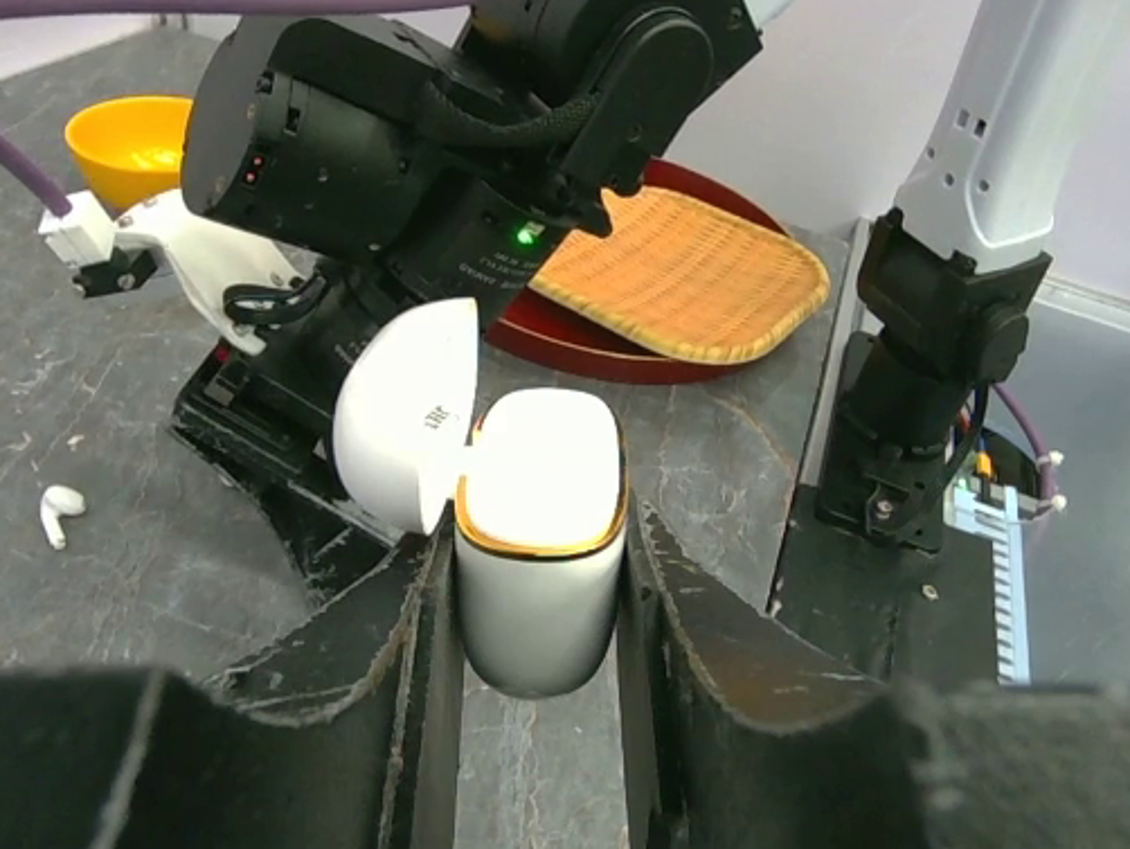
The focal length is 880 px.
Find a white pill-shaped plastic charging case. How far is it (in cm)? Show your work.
Position in the image: (539, 480)
Edges: (389, 326), (609, 633)
Span in the image = √((609 - 389)² + (633 - 326)²) = 378 px
Physical span ≈ 5.2 cm
Distance = focal length × physical span / span in the image = 880 × 5.2 / 378 = 12.1 cm
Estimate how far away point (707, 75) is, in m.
0.255
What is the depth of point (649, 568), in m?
0.109
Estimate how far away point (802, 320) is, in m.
0.586
